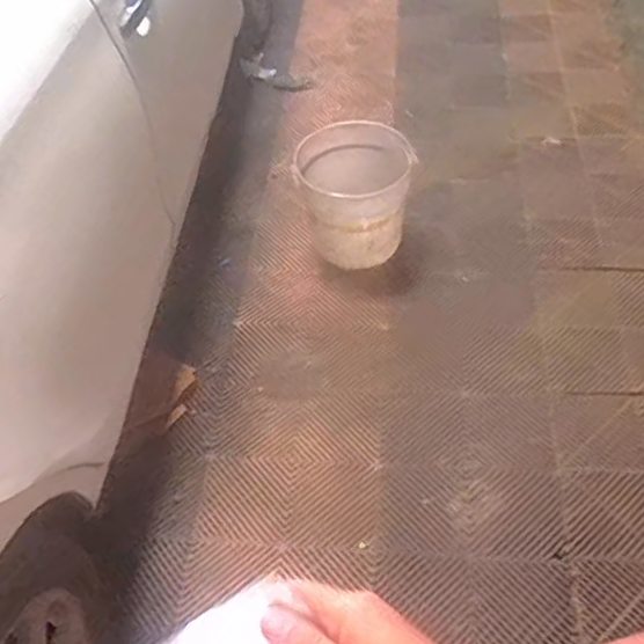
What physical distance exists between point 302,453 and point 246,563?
29.0 centimetres

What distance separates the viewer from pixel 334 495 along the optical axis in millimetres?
1581

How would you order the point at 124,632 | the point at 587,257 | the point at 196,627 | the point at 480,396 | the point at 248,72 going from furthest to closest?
1. the point at 248,72
2. the point at 587,257
3. the point at 480,396
4. the point at 124,632
5. the point at 196,627

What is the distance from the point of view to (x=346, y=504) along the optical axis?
5.124 feet

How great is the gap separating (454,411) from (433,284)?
1.266 ft

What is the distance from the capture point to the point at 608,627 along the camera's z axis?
1362 millimetres

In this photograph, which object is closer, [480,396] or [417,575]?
[417,575]

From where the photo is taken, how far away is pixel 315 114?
240.9 cm

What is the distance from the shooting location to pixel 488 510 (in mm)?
1512

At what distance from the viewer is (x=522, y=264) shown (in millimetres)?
1955

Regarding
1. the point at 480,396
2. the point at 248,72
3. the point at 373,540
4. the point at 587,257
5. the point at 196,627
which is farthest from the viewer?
the point at 248,72

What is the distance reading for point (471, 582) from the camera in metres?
1.432

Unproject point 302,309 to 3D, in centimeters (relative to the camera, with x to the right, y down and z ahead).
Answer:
(-5.3, -3.4, 188.7)

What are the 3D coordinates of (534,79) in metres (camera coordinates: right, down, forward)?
(0.773, -0.883, 2.491)

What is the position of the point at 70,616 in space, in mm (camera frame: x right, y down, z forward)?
(-453, 530, 1231)

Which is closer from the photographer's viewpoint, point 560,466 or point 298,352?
point 560,466

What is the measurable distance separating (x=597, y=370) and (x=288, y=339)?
0.788m

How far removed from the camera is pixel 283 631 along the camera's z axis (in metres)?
0.387

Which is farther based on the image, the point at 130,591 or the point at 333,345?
the point at 333,345

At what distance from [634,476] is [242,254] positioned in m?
1.211

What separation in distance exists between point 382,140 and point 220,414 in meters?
0.857

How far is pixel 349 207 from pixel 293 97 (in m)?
0.893

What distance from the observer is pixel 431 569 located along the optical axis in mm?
1455
